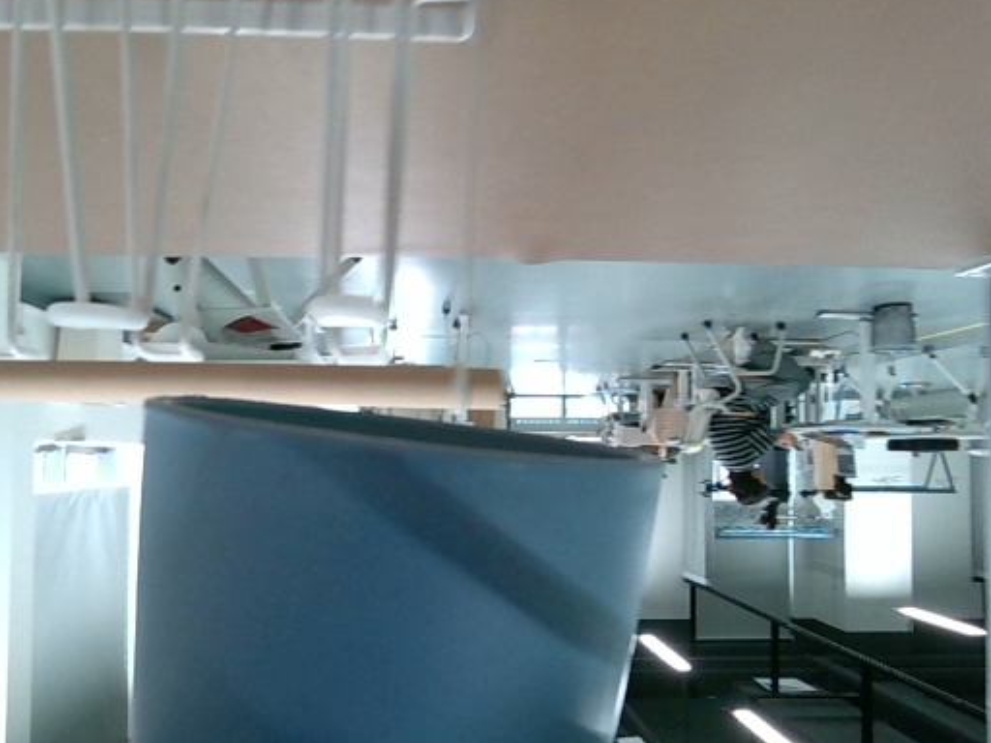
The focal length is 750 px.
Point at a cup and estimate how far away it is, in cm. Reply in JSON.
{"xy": [388, 653], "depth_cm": 8.2}
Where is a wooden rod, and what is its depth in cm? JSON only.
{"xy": [138, 382], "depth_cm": 23.8}
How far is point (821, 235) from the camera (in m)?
0.633
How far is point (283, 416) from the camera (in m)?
0.108
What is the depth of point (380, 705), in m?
0.083
